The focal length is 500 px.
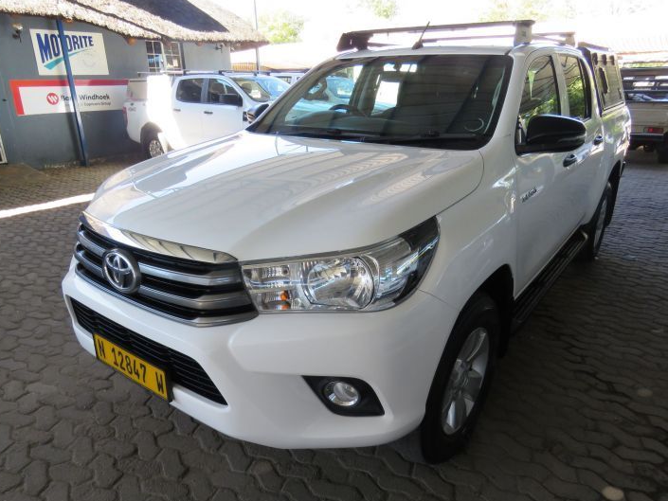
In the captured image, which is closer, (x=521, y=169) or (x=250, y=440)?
(x=250, y=440)

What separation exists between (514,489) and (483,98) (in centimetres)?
189

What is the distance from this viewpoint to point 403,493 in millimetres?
2192

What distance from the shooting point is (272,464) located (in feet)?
7.80

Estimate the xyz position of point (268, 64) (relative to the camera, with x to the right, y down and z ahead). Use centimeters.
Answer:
(-355, -1006, 2762)

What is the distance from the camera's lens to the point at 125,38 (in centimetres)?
1091

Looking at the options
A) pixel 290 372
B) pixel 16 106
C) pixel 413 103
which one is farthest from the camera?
pixel 16 106

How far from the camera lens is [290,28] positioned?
244ft

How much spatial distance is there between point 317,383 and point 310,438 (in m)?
0.21

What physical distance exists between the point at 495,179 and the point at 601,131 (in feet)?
7.53

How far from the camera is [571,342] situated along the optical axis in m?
3.45

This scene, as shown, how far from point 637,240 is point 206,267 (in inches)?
217

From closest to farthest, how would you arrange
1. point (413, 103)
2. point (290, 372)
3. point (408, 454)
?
point (290, 372) < point (408, 454) < point (413, 103)

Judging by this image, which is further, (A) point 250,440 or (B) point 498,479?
(B) point 498,479

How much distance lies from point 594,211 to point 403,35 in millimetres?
2151

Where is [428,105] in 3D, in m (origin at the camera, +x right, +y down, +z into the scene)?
(0.52, -0.79, 2.77)

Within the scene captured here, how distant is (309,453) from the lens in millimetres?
2442

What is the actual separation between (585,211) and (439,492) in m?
2.67

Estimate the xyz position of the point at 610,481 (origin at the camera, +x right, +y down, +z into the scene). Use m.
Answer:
(1.24, 1.04, 2.24)

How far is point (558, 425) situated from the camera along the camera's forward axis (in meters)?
2.61

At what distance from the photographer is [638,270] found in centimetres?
474

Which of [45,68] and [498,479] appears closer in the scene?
[498,479]

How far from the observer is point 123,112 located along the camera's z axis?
11.1m
